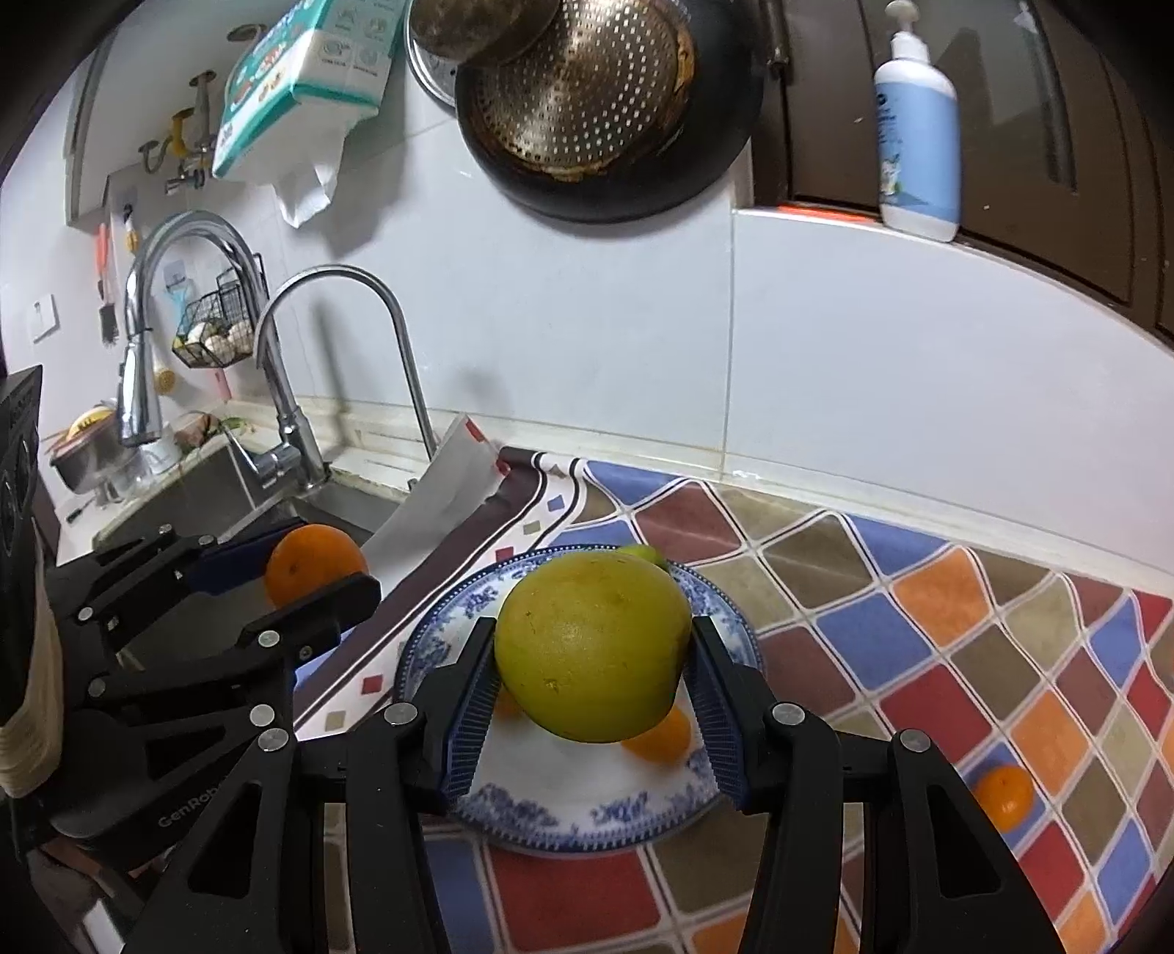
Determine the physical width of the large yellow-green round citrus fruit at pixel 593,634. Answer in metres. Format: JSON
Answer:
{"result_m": 0.044}
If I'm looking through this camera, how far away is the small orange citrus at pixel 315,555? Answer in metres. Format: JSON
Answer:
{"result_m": 0.138}
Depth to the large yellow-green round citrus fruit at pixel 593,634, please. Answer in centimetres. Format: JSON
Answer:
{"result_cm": 9.2}
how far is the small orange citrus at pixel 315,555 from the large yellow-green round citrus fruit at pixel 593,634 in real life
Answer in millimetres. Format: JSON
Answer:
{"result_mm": 109}
